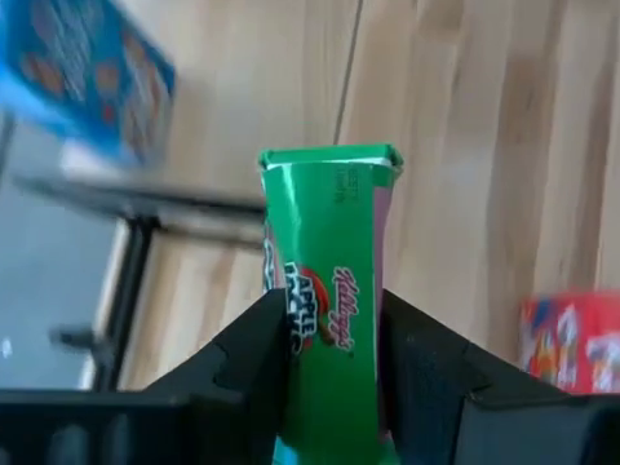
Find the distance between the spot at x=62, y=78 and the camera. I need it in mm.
199
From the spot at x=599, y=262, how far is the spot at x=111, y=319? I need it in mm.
450
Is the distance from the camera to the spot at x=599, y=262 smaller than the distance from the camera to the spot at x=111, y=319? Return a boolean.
True
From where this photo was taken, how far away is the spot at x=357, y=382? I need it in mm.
85
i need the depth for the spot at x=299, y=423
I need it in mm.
85
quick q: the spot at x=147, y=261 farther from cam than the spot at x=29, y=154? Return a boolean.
False
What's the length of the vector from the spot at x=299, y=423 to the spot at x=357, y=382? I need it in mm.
15
